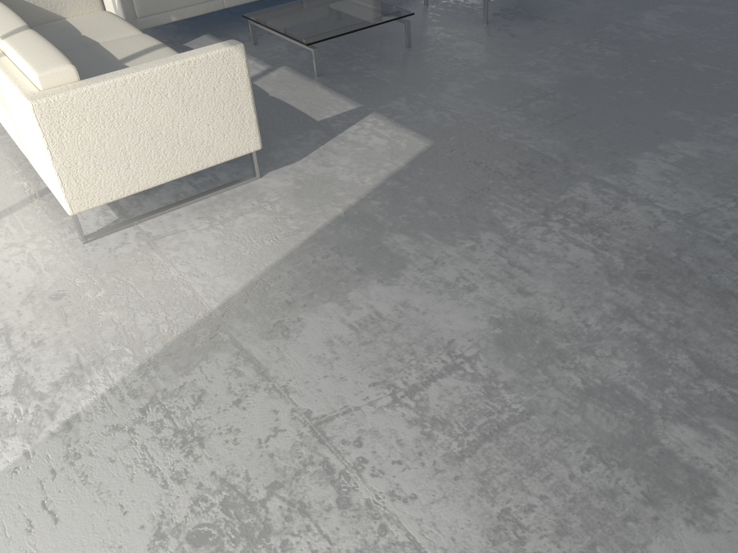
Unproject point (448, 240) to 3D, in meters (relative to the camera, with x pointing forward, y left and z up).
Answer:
(2.63, -0.29, 0.13)

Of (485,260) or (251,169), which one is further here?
(251,169)

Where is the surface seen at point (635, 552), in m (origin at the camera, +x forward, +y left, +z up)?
(1.58, -0.58, -0.60)

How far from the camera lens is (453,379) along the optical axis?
2.05m

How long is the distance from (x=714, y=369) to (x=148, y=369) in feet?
5.35

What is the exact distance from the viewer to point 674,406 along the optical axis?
1913 millimetres

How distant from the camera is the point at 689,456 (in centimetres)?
178

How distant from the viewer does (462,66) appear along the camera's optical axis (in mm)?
3997

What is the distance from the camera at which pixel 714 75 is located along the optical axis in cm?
365

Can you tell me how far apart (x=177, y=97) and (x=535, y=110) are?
170 centimetres

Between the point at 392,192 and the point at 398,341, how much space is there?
0.90 metres

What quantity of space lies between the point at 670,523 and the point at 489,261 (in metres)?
1.09

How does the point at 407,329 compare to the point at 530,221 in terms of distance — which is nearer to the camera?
the point at 407,329

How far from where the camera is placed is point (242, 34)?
15.5 feet

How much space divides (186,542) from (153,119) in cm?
159

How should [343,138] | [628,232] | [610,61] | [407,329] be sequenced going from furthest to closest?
[610,61], [343,138], [628,232], [407,329]

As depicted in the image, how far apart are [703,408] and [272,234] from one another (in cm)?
158

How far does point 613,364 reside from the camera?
205 cm

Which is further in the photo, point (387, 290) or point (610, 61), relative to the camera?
point (610, 61)

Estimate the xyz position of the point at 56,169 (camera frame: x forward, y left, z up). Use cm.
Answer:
(255, 109, 37)

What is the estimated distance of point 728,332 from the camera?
2.13 meters

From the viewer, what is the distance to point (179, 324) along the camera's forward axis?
2.35m

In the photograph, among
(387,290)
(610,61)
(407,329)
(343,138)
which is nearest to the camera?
(407,329)
